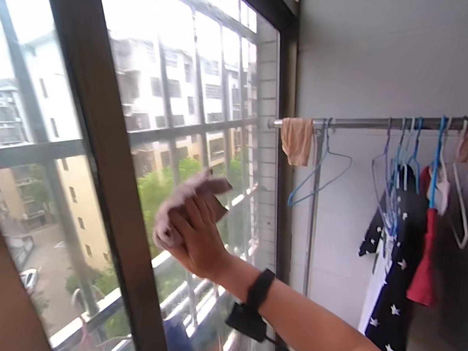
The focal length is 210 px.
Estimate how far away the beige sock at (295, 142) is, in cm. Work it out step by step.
Endpoints: (297, 117), (297, 166)
Real size: about 15.0 cm
Size in pixels = 166 - 117 = 49 px
Distance from the camera = focal length * real size / size in pixels = 210 * 15.0 / 49 = 64.3 cm
